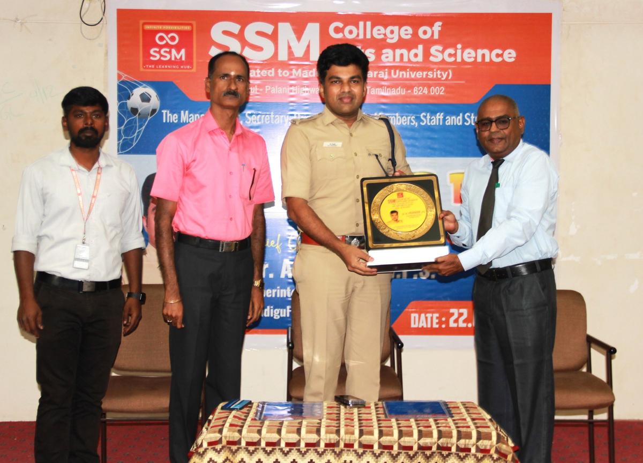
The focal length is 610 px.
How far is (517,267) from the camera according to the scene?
315 cm

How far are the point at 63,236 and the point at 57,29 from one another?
1917 mm

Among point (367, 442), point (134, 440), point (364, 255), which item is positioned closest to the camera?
point (367, 442)

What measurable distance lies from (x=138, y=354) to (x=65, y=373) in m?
0.72

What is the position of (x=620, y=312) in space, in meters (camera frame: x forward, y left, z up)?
(4.49, -2.21, -0.60)

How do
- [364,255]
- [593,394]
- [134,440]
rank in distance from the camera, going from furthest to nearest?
1. [134,440]
2. [593,394]
3. [364,255]

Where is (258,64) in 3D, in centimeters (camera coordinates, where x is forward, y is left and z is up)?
(430, 45, 118)

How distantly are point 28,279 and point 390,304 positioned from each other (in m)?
2.44

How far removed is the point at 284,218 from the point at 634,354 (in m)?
2.78

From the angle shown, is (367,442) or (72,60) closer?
(367,442)

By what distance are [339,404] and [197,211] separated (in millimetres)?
1296

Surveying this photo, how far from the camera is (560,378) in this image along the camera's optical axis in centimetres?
371

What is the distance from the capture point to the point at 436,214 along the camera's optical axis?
9.98 feet

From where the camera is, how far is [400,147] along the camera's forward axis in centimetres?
336

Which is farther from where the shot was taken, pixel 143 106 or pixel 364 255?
pixel 143 106

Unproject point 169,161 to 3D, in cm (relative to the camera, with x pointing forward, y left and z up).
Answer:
(319, 80, 37)

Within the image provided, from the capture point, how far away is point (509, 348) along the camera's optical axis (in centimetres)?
316

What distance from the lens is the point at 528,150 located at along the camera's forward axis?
3213 mm

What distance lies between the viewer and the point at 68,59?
4320 mm

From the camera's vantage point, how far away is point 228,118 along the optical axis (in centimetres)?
332

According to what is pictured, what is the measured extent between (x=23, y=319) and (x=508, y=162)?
2.66m

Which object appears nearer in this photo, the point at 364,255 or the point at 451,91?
the point at 364,255

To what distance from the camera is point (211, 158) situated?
10.7 feet
